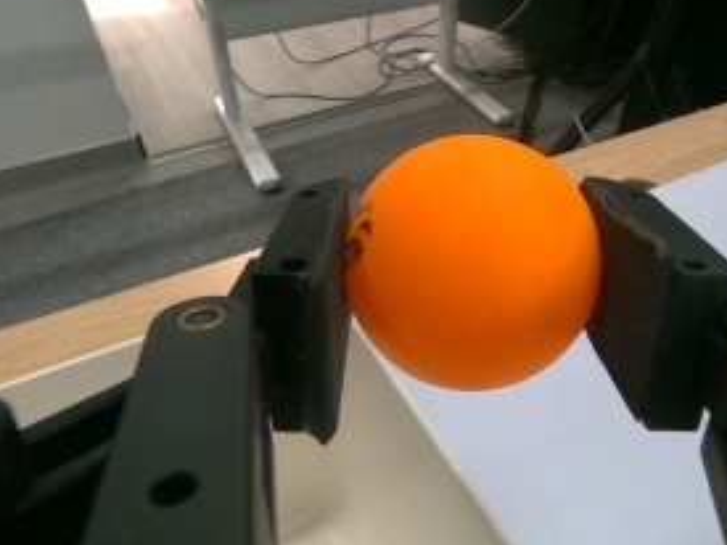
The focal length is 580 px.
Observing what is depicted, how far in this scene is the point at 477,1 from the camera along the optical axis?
6.353ft

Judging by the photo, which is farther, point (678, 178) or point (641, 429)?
point (678, 178)

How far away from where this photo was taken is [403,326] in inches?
3.85

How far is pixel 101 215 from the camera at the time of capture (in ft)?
5.20

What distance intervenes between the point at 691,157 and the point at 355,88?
165.2cm

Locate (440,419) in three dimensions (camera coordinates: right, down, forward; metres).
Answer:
(0.046, 0.086, 0.333)

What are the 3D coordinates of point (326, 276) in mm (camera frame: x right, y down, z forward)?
(-5, 1, 85)

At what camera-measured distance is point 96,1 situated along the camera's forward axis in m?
2.69

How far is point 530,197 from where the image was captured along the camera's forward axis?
94mm

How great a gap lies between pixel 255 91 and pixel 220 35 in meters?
0.38

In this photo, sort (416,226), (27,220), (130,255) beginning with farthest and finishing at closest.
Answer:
(27,220) → (130,255) → (416,226)

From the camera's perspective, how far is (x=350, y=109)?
1.96 meters

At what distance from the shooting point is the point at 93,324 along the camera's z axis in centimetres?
42.9

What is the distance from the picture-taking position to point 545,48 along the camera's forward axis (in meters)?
1.91

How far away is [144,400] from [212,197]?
1630 millimetres

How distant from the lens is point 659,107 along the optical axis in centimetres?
149.8

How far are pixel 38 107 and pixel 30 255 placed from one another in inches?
16.15

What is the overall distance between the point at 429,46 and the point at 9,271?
1672 mm

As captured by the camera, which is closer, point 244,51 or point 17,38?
point 17,38

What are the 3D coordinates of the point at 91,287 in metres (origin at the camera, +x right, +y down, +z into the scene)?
(-0.624, 0.034, 1.403)

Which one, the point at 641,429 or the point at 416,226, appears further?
the point at 641,429

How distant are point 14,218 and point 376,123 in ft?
3.46

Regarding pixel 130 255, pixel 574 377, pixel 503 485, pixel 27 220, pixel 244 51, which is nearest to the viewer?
pixel 503 485
